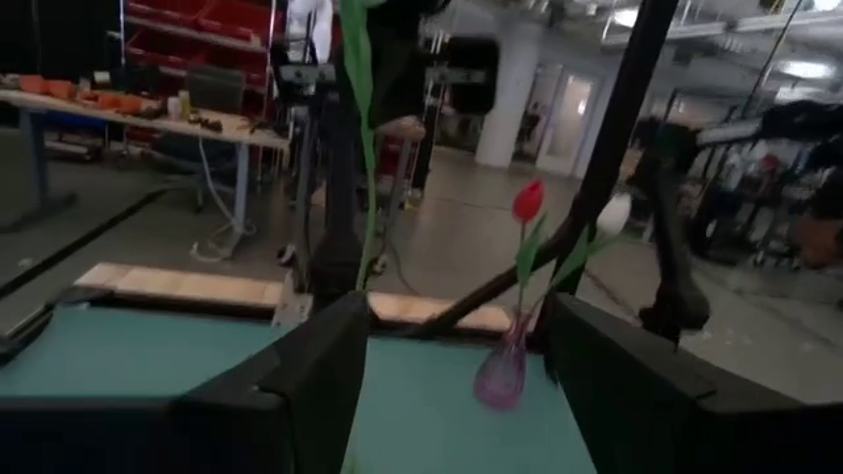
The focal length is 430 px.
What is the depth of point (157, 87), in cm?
296.0
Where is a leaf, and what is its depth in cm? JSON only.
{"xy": [524, 257], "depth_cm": 54.0}
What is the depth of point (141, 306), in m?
0.64
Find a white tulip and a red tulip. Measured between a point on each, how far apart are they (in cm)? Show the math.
White tulip: pixel (613, 217), depth ≈ 50.5 cm
Red tulip: pixel (528, 199), depth ≈ 47.6 cm
Difference across the image ≈ 10.9 cm
Depth difference = 50.5 − 47.6 = 2.9 cm
Distance = √(difference across the image² + depth difference²) = √(10.9² + 2.9²) = 11.3 cm
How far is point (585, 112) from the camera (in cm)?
533.4
